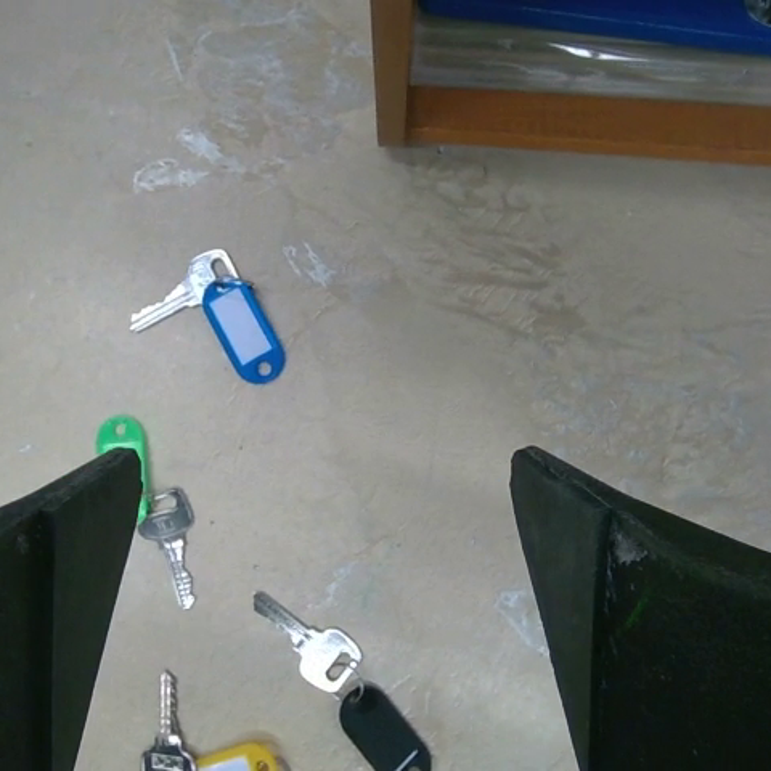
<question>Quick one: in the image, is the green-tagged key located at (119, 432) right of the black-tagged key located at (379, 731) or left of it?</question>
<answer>Left</answer>
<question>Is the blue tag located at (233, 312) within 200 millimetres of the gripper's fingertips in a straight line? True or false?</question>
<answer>True</answer>
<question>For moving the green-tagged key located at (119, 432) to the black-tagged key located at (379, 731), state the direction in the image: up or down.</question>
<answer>Down</answer>
